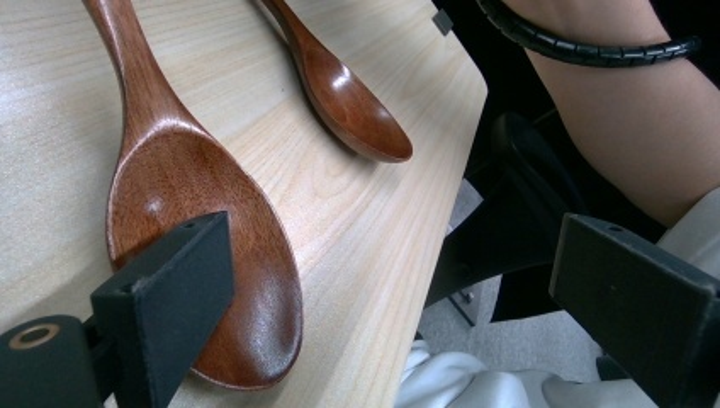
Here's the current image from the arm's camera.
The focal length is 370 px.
the depth at the spot at 586,226 (m)?
0.084 meters
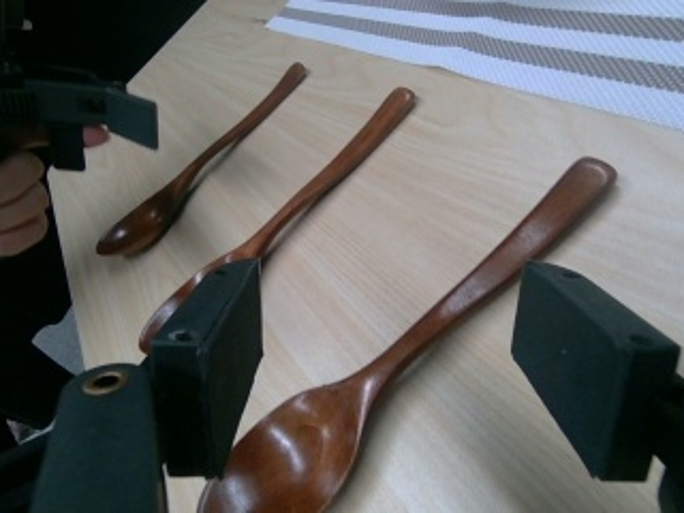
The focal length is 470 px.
the depth at the spot at 543,212 (m)?
0.159 meters
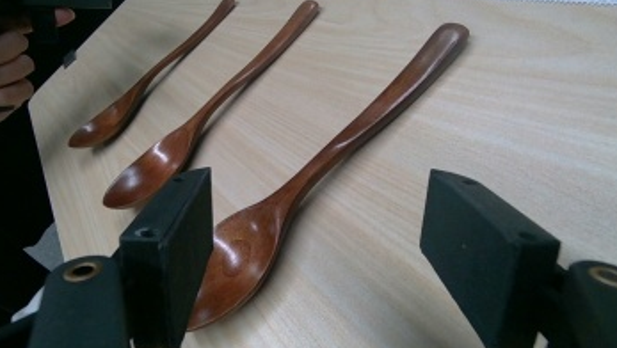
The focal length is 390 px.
the depth at the spot at 468,80 (m)?
0.165 meters
